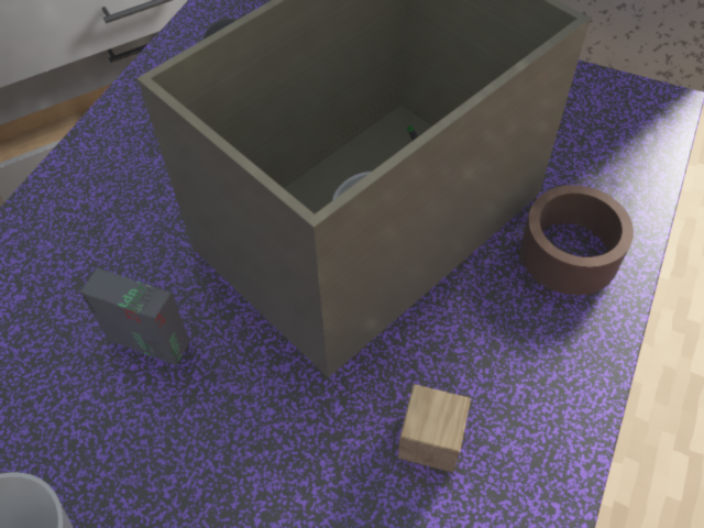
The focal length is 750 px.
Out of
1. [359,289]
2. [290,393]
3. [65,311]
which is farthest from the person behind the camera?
[65,311]

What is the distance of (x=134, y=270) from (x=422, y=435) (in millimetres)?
334

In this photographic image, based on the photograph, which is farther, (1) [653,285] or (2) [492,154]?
(1) [653,285]

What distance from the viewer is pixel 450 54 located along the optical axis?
74.0 centimetres

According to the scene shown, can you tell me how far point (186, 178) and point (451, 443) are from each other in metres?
0.305

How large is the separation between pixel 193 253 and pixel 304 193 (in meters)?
0.131

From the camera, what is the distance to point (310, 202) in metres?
0.776

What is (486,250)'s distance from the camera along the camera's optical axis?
29.19 inches

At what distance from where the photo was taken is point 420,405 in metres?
0.598

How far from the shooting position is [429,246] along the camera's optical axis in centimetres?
64.9

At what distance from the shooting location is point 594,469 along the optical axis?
614 millimetres

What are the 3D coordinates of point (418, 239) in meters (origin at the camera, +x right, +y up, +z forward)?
(0.055, 0.021, 0.621)

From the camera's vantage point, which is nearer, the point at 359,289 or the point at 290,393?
the point at 359,289

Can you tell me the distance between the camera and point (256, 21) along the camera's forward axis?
612mm

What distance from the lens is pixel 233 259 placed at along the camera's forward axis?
2.175 feet

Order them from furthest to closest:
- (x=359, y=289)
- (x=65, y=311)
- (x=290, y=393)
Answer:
(x=65, y=311) > (x=290, y=393) > (x=359, y=289)

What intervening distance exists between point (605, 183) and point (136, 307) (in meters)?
0.492

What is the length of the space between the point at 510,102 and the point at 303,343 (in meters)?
0.269

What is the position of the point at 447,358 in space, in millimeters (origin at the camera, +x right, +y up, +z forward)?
(86, -85, 674)

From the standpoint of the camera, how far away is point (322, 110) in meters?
0.753

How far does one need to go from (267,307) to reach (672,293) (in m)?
1.183

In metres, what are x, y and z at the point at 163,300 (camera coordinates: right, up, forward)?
(-0.155, -0.030, 0.615)
